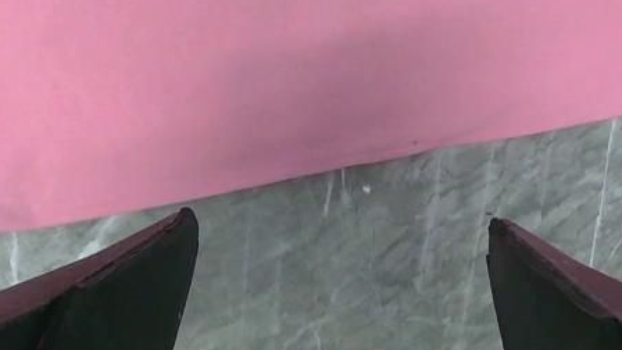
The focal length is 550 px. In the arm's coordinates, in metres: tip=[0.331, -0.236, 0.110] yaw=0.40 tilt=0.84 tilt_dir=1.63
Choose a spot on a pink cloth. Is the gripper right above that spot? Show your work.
Pink cloth: pixel (174, 13)
Going straight down, the gripper lands at: (273, 181)
Offset right in the image: about -0.041 m
Offset up in the image: about 0.070 m
Image right, in the arm's axes = (cos(yaw), sin(yaw)) = (cos(0.40), sin(0.40)) = (0.921, 0.389)
Image up, in the arm's axes = (-sin(yaw), cos(yaw)) = (-0.389, 0.921)
Move = offset right * image right + offset up * image up = -0.041 * (0.921, 0.389) + 0.070 * (-0.389, 0.921) = (-0.065, 0.049) m
Goal = tip + move = (0.331, -0.236) + (-0.065, 0.049) = (0.266, -0.187) m
Distance to move = sqrt((-0.065)^2 + 0.049^2) = 0.081 m
Lined up (within 0.02 m)? 0.081 >= 0.02, so no
